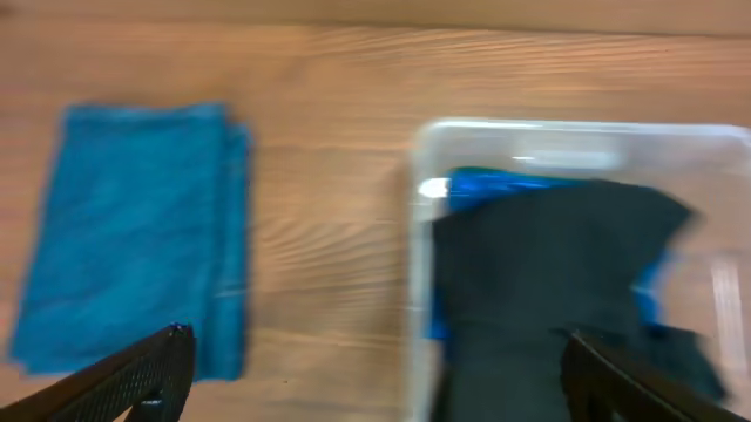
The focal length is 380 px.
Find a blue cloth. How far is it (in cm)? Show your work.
Location: (136, 270)
Edges: (40, 236), (244, 242)
Apparent size = sqrt((244 - 40)^2 + (242 - 236)^2) = 204 px
True size: about 21.4 cm
Depth = focal length * true size / apparent size = 380 * 21.4 / 204 = 39.9 cm
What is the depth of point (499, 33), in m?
0.47
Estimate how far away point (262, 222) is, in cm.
44.4
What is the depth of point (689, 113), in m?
0.45
